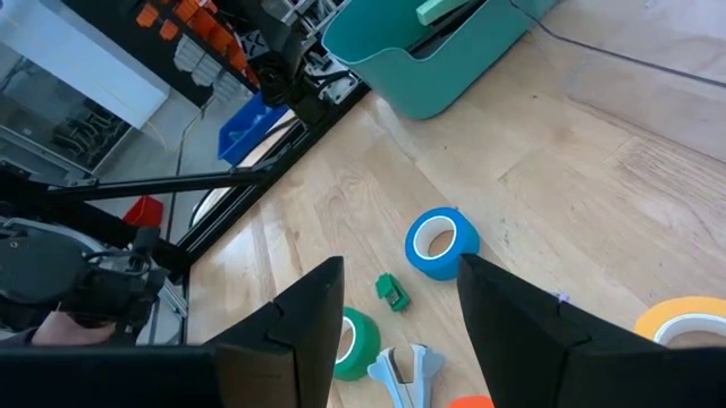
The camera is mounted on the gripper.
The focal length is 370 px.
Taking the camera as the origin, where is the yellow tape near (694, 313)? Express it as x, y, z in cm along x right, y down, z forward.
17.5, 5.6, 19.4
